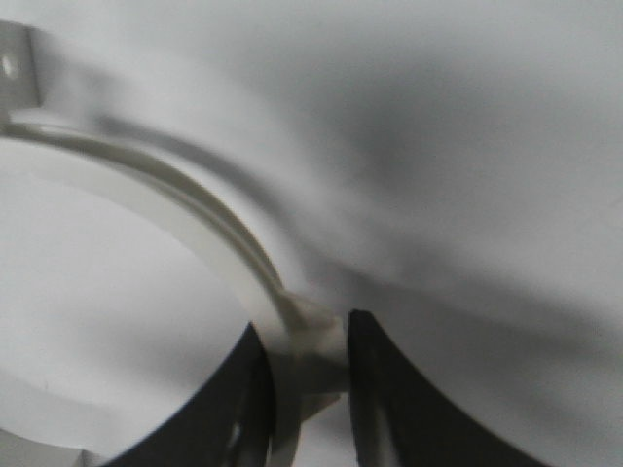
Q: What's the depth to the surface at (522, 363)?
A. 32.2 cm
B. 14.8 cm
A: B
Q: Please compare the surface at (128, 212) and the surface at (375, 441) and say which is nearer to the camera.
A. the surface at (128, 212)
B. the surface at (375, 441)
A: B
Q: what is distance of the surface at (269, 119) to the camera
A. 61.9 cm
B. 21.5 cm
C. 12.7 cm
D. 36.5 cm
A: C
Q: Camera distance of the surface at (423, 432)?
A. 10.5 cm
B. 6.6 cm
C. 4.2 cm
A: B
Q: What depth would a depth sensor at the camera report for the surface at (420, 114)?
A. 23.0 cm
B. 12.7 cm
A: B
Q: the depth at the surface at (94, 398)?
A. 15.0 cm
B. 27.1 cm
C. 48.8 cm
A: A
